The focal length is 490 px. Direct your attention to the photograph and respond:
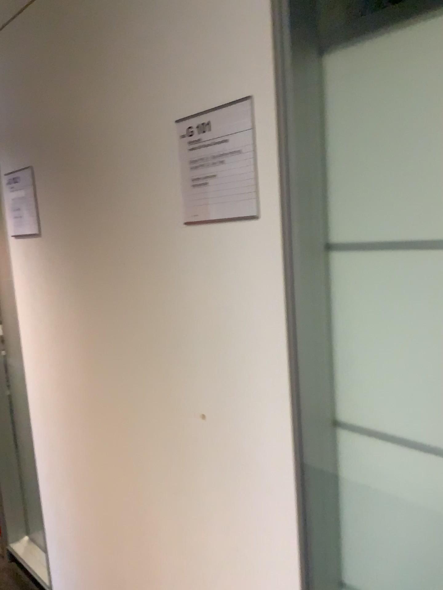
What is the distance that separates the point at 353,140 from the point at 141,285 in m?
0.61

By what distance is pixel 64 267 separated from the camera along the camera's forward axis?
150 cm

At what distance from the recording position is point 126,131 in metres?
1.17

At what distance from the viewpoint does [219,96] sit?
938mm

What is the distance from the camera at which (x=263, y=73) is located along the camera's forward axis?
2.82 ft

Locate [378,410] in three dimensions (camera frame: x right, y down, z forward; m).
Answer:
(0.29, 0.22, 0.91)

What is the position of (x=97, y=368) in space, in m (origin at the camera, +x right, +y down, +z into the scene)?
(-0.36, 0.23, 1.43)

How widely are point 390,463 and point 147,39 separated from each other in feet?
3.27

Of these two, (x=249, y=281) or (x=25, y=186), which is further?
(x=25, y=186)

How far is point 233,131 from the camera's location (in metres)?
0.92

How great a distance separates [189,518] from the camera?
47.5 inches

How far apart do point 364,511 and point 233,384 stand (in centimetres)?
35

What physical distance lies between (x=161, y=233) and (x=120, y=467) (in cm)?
72

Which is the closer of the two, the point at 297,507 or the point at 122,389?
the point at 297,507

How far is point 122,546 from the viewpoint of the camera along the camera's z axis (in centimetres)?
147

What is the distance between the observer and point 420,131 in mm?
788

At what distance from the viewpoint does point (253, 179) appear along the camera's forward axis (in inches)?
35.6

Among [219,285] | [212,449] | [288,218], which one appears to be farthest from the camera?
[212,449]

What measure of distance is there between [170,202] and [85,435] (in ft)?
2.81

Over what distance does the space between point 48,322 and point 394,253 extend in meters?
1.18

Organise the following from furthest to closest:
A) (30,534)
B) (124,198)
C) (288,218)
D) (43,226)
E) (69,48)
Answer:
1. (30,534)
2. (43,226)
3. (69,48)
4. (124,198)
5. (288,218)

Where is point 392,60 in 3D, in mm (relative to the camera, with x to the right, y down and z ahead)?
(280, -373, 805)

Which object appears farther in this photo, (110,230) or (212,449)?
(110,230)
